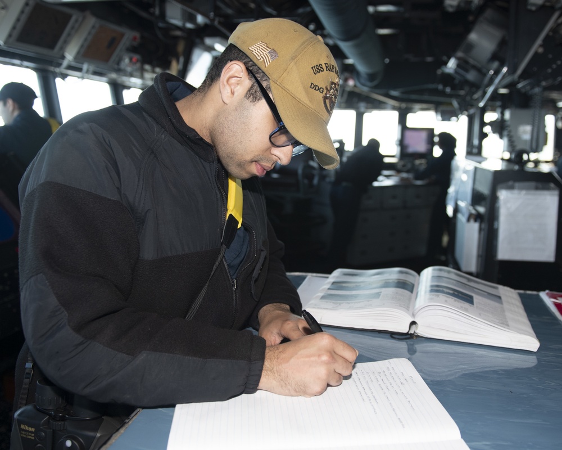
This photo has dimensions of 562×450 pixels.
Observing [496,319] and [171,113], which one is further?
[496,319]

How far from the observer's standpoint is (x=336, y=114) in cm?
880

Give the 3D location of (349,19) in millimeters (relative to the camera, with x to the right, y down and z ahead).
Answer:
(410, -1224, 2875)

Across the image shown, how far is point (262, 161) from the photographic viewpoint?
1.00 m

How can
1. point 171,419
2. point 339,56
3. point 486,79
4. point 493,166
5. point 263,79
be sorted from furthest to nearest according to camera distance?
point 339,56 → point 486,79 → point 493,166 → point 263,79 → point 171,419

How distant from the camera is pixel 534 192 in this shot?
2.69 m

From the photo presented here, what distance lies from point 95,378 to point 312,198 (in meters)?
4.76

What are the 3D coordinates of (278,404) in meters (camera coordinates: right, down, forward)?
(0.00, 0.29, 0.78)

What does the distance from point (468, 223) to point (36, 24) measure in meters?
3.44

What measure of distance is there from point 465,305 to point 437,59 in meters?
6.41

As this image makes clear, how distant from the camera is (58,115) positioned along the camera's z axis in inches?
186

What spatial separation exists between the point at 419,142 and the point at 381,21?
2.95m

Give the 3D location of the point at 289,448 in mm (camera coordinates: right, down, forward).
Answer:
(11, 312, 676)

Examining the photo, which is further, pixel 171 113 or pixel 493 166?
pixel 493 166

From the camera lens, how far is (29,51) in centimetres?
373

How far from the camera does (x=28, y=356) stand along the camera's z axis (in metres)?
0.93

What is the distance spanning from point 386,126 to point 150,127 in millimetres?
9159

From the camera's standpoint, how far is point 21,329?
8.63ft

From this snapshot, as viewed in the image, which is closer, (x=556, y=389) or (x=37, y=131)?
(x=556, y=389)

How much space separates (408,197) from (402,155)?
2.90 meters

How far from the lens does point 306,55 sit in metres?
0.89

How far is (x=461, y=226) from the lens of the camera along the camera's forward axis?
12.4ft

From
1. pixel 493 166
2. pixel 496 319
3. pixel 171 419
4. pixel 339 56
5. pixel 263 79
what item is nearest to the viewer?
pixel 171 419
